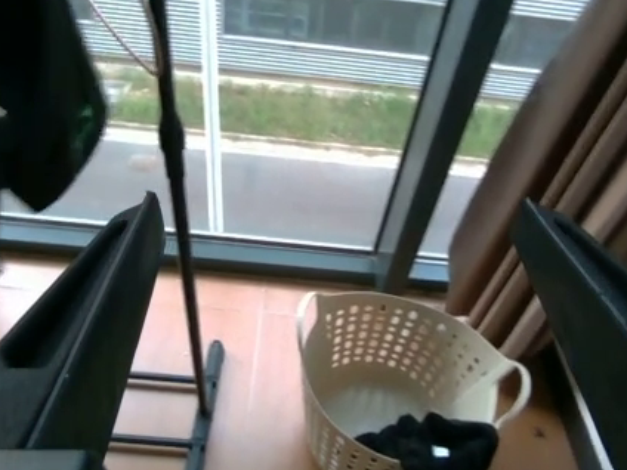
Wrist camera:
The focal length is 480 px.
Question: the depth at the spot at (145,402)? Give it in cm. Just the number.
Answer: 118.4

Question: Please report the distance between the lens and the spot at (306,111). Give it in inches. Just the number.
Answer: 52.4

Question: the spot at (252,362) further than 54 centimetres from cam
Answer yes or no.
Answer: Yes.

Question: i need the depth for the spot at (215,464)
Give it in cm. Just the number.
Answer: 114.1

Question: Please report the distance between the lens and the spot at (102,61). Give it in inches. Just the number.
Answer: 45.4

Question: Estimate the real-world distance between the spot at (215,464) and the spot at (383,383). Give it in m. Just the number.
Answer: 0.470

